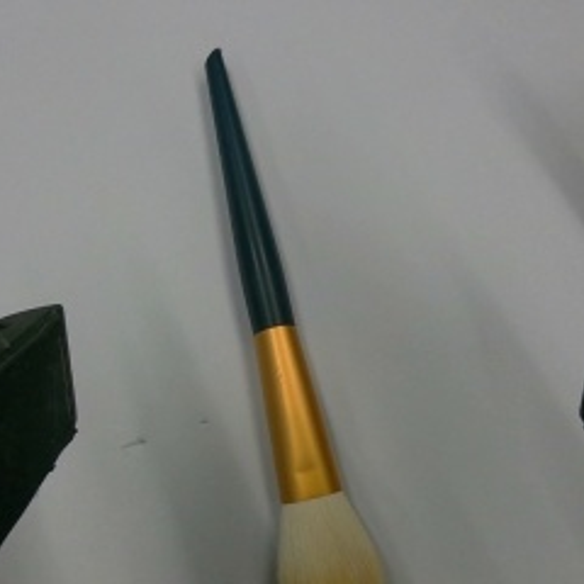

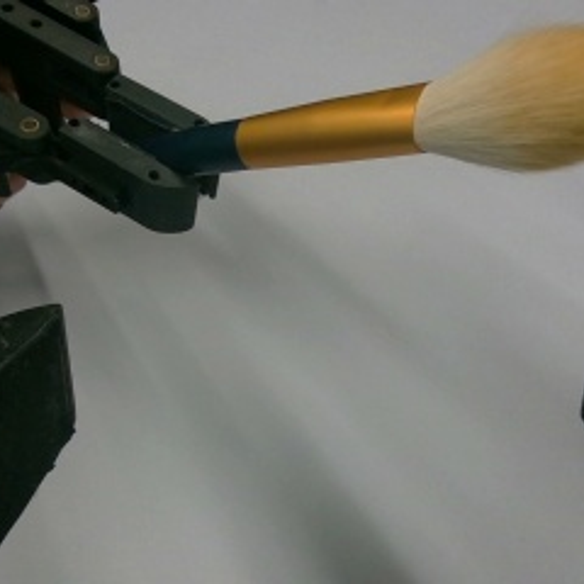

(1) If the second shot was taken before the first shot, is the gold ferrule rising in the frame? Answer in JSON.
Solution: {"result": "no"}
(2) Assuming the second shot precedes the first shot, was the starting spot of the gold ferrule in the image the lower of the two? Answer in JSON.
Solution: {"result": "no"}
